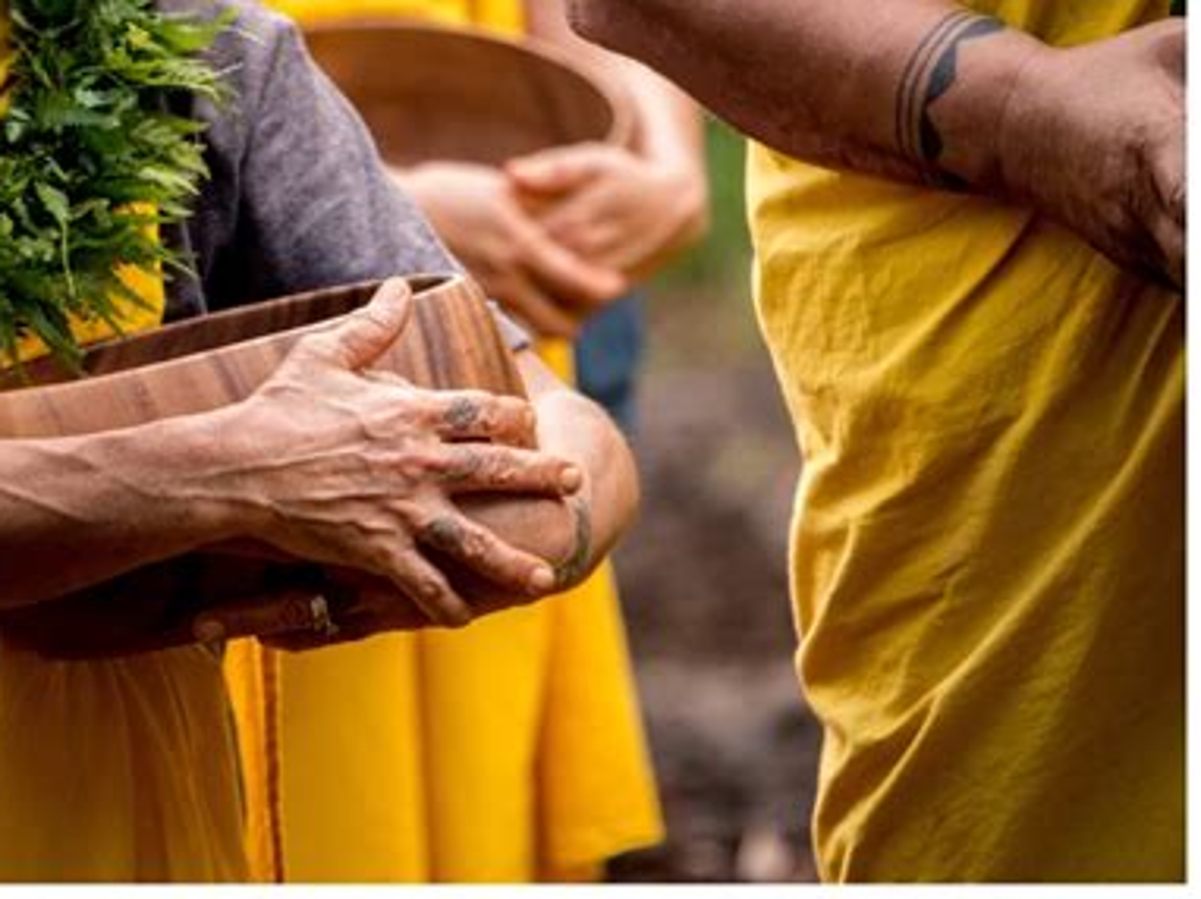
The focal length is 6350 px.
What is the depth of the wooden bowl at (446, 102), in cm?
774.4
